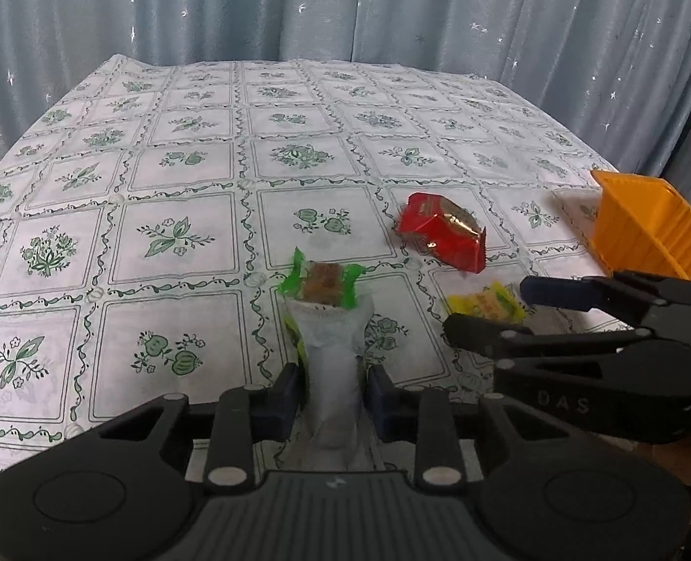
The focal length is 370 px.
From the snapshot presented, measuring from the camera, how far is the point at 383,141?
347mm

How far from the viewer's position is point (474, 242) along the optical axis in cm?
22.8

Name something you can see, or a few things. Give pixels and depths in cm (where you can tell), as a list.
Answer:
- green-wrapped snack [326,283]: 19.7 cm
- red foil packet [443,231]: 22.8 cm
- orange ribbed plastic bin [658,231]
- candy [487,303]: 21.9 cm

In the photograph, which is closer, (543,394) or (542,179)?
(543,394)

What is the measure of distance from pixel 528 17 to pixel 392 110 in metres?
0.604

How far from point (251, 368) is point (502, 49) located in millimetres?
808

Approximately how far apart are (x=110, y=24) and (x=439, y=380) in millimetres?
702

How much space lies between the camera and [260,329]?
0.188m

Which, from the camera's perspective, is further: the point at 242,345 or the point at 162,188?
the point at 162,188

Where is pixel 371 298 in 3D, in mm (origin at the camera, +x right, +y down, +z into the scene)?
(15, 10, 209)

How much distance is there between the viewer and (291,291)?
7.56 inches

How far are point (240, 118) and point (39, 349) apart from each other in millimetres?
293

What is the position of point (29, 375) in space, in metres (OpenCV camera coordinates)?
(-0.173, 0.052, 0.139)

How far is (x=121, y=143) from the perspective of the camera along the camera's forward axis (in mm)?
291

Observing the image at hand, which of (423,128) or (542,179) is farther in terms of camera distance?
(423,128)

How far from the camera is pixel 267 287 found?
20.7 cm

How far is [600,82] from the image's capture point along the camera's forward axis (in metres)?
0.677

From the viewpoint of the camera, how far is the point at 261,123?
0.343 meters
